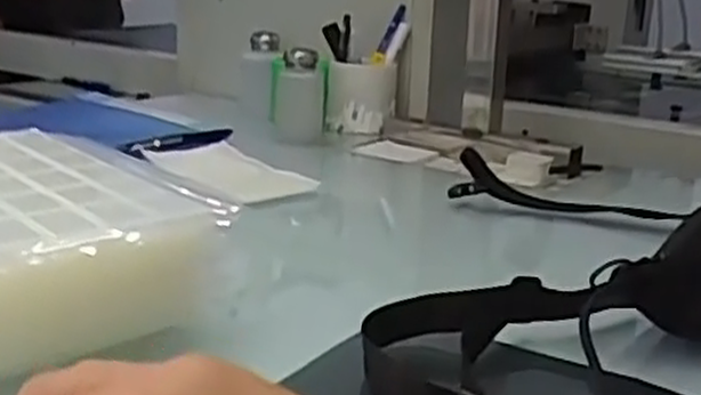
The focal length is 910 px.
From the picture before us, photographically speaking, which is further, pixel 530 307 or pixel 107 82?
pixel 107 82

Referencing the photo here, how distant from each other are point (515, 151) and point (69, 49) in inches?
50.96

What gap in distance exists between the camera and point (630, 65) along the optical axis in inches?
67.50

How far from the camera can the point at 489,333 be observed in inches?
22.42

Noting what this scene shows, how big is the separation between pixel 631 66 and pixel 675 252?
125.3 cm

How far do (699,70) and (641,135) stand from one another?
0.808ft

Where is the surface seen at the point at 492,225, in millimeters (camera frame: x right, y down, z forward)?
(138, 27, 881)

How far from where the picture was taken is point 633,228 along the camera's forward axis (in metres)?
0.837

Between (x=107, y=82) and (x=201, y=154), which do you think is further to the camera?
(x=107, y=82)

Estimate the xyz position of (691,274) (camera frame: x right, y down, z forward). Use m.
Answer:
(0.204, 0.046, 0.542)

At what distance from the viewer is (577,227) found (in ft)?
2.783

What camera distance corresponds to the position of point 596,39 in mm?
2012

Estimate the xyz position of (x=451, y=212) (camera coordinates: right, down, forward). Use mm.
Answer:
(99, 15, 888)

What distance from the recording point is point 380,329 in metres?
0.532

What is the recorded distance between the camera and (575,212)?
848 mm

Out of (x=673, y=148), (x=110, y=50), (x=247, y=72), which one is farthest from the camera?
(x=110, y=50)

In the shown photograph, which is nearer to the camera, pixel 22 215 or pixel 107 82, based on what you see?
pixel 22 215

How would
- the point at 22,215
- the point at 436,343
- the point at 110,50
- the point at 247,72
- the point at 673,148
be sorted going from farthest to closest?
the point at 110,50 > the point at 247,72 > the point at 673,148 > the point at 436,343 > the point at 22,215

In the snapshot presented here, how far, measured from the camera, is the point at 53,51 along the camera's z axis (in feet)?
6.764

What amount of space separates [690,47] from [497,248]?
0.960 meters

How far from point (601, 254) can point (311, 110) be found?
45.6 cm

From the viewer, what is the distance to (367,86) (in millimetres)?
1218

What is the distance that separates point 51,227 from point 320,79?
2.186 ft
